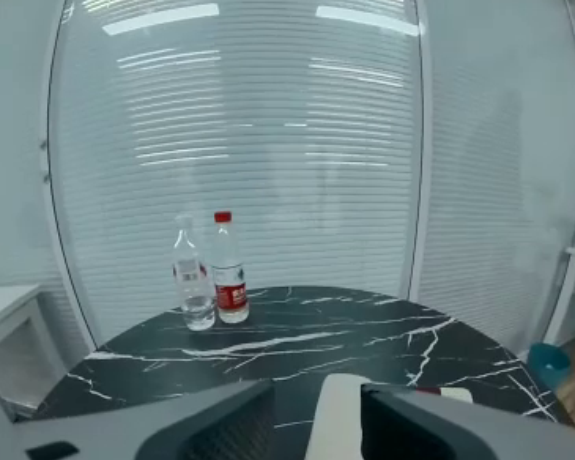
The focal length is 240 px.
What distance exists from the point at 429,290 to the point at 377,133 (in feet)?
1.733

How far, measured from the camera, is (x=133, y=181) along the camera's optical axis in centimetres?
59.6

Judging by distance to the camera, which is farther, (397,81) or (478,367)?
(397,81)

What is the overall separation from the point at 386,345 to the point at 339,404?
210 millimetres

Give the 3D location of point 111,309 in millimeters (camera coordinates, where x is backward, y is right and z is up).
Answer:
(-645, -567, -231)

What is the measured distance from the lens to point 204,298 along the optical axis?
0.435m

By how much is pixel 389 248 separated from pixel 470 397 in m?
0.541

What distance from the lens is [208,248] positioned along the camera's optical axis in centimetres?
63.5

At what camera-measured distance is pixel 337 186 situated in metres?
0.632

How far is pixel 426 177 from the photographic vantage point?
609 mm

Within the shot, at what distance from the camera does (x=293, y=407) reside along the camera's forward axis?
0.815 feet

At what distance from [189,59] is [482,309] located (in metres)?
1.301

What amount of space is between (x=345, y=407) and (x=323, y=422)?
27 mm

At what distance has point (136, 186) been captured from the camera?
23.56 inches

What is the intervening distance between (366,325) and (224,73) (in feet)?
2.245

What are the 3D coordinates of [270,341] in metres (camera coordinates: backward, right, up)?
(-0.394, -0.034, -0.197)

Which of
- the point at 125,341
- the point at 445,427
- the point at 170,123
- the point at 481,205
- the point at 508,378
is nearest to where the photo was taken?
the point at 445,427

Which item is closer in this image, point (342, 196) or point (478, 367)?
point (478, 367)

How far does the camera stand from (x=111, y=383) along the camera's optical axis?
0.927ft

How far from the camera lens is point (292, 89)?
58.1 centimetres

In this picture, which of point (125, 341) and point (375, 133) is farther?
point (375, 133)

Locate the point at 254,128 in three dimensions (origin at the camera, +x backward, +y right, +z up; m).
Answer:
(-0.595, -0.086, 0.259)

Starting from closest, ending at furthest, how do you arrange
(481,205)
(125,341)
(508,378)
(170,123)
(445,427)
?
(445,427)
(508,378)
(125,341)
(170,123)
(481,205)
